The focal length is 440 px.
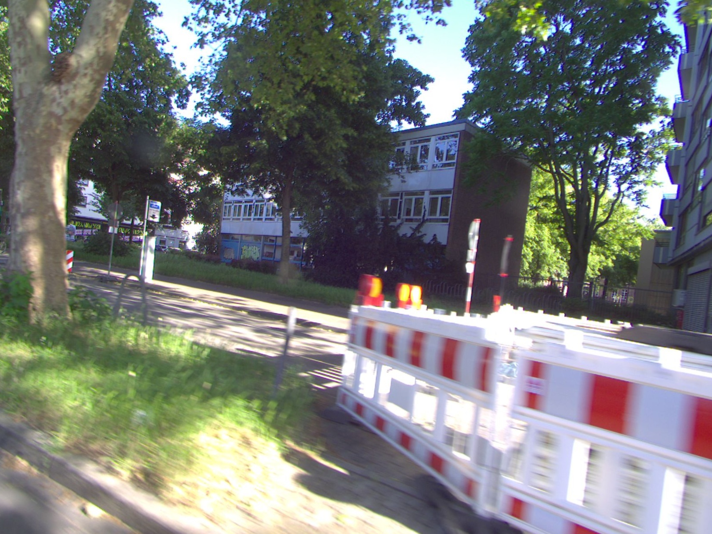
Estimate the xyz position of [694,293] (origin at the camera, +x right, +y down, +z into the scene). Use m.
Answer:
(13.38, 1.00, 17.87)

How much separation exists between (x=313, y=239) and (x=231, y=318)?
2283 cm

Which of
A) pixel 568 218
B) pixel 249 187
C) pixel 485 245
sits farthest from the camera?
pixel 485 245

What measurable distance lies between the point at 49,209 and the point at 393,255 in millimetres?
22018

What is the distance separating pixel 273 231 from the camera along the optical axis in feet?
147

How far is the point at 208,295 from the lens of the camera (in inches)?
603

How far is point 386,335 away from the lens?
3.71m

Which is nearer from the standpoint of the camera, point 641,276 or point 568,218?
point 568,218

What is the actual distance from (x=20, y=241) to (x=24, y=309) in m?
0.81

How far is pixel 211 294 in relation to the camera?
617 inches

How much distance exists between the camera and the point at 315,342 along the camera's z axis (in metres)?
9.39

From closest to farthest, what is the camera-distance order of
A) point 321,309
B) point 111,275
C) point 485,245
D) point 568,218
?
point 321,309
point 111,275
point 568,218
point 485,245

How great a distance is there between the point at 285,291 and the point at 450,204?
16.7 m

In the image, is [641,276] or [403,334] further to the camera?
[641,276]

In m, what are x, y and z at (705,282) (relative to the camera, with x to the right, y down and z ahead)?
(12.47, 0.54, 16.17)

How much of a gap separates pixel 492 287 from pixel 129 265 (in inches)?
833

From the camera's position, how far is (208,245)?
52315mm

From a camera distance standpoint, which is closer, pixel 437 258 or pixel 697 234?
pixel 697 234

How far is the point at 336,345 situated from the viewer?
9204 millimetres

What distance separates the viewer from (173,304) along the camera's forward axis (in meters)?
12.9

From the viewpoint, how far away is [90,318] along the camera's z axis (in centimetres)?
547

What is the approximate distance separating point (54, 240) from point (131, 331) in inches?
54.8

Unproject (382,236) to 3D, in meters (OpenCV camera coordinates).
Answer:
(1.45, -1.62, 24.94)
